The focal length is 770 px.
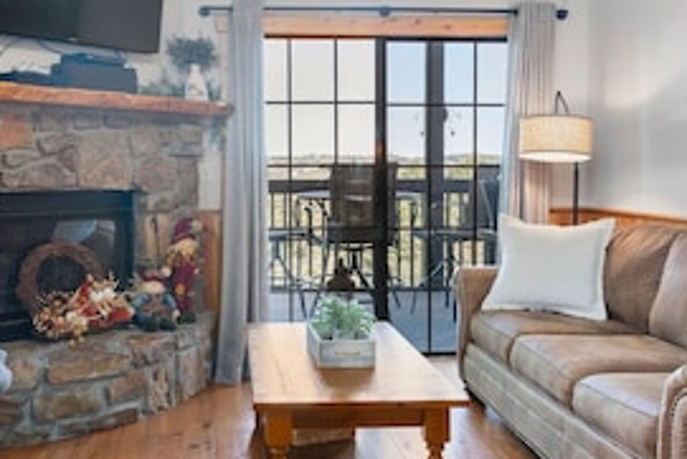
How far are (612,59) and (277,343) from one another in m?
2.92

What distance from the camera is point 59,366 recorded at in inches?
132

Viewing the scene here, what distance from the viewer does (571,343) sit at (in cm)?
337

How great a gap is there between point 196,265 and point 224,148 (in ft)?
2.37

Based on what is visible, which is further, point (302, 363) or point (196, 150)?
point (196, 150)

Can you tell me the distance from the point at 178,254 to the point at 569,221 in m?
2.46

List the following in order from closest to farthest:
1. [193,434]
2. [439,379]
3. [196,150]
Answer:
[439,379] < [193,434] < [196,150]

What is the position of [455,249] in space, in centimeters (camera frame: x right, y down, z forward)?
(68, 14, 520)

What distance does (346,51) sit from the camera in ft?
16.5

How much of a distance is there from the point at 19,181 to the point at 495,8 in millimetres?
3085

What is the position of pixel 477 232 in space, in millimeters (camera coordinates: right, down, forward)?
(831, 22, 5245)

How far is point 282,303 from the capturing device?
512 cm

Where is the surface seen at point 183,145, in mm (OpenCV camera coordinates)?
(-926, -476, 4328)

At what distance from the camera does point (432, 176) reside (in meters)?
5.17

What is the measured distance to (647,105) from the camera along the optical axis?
4.64 meters

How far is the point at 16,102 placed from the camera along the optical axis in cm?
347

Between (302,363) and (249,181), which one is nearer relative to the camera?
(302,363)

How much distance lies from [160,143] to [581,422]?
8.39 ft

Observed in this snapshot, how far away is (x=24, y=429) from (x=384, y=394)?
5.65ft

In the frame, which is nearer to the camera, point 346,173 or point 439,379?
point 439,379

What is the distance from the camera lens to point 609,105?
16.3 feet

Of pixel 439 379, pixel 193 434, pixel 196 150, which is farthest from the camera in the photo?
pixel 196 150

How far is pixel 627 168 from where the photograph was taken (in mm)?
4821
